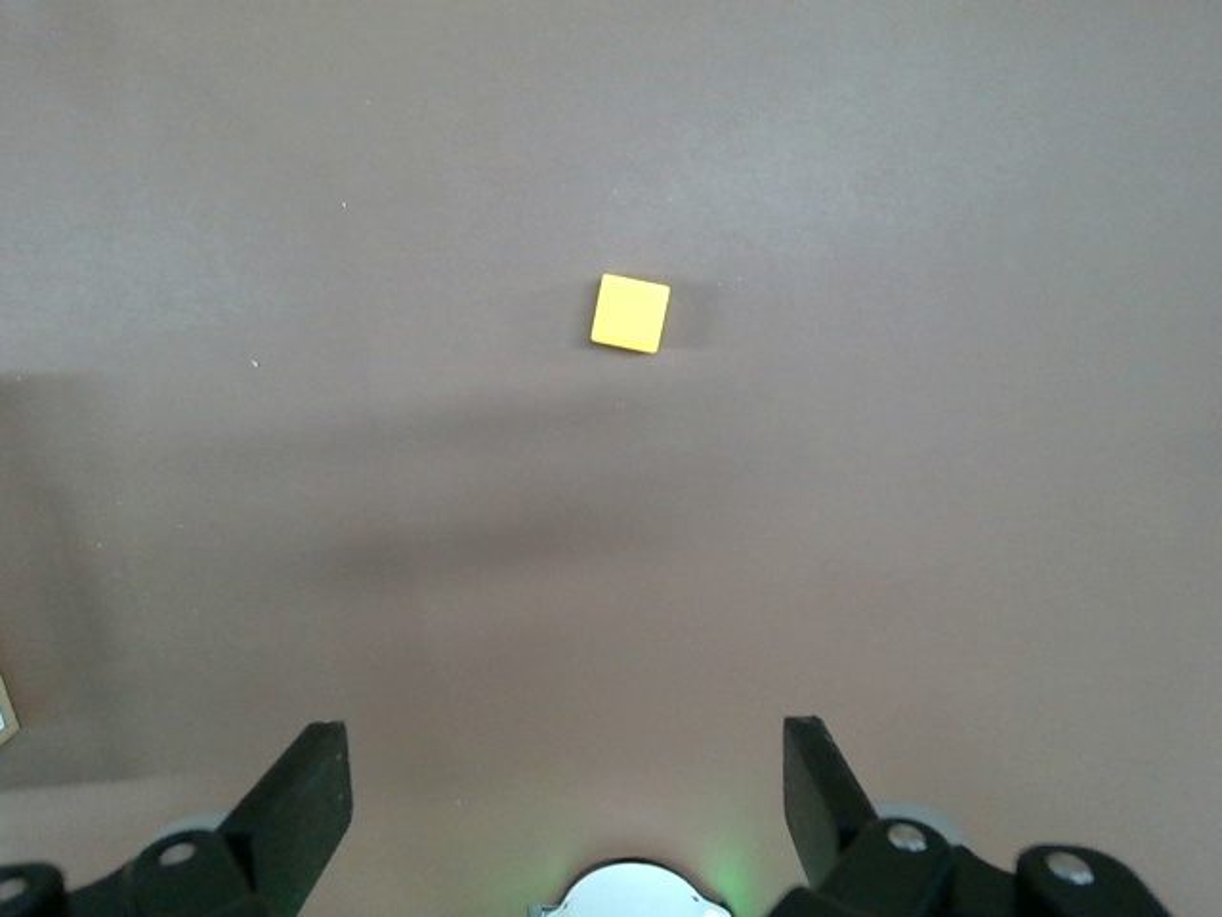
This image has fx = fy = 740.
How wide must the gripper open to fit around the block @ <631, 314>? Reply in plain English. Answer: Something like 5.1 cm.
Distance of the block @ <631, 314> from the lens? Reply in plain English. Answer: 54.3 cm from the camera.
